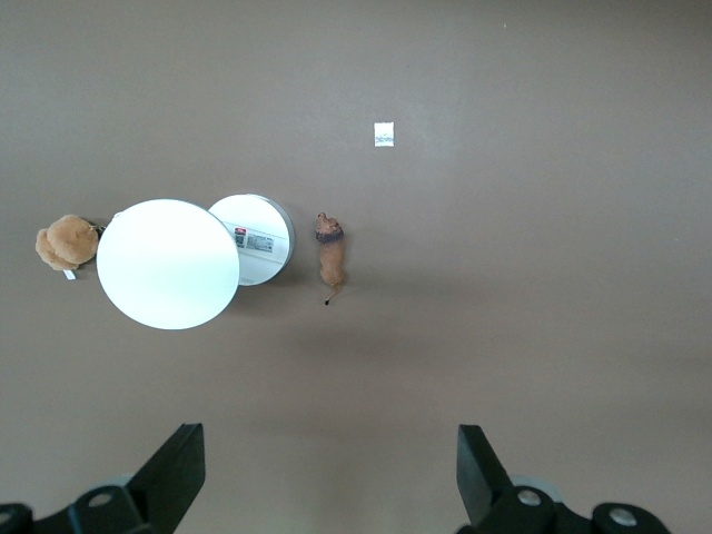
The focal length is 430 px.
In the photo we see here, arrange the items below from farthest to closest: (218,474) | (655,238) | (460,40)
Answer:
(218,474) → (655,238) → (460,40)

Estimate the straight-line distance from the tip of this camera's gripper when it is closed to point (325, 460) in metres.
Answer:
0.532

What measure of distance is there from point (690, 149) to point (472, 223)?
28.9cm

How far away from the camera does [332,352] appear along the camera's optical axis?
0.612 meters

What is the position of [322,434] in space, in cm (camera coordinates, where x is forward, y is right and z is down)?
(63.8, -5.5, 24.1)

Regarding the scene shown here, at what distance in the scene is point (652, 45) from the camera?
0.523 metres

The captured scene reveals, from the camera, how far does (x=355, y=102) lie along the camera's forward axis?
547mm

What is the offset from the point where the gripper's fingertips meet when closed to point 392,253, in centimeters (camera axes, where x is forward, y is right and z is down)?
(41.8, 5.4, -8.8)

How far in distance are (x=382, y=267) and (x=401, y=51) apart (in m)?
0.274

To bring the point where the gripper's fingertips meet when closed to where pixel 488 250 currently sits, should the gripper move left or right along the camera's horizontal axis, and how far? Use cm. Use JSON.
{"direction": "right", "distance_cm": 18.4}

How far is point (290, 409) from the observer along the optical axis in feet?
2.072

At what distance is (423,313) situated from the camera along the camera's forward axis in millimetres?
597

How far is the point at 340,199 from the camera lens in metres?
0.571

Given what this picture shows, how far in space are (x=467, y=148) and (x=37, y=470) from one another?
0.799 m

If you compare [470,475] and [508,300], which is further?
[508,300]

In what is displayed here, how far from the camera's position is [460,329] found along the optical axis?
60.0cm

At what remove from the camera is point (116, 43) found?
0.541 meters

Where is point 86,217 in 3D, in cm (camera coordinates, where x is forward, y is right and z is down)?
(58.5, -37.4, -7.4)

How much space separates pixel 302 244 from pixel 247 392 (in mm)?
234

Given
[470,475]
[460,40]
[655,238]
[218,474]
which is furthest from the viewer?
[218,474]

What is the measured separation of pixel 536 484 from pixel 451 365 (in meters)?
0.233

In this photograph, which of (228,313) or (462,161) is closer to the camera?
(462,161)

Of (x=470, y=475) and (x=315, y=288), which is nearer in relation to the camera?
(x=470, y=475)

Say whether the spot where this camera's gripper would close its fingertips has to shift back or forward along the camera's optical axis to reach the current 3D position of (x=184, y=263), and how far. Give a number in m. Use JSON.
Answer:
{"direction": "forward", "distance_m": 0.211}

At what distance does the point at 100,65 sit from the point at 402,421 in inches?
24.74

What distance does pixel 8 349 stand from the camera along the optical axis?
627 mm

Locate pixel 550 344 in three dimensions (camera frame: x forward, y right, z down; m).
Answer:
(0.601, 0.267, 0.101)
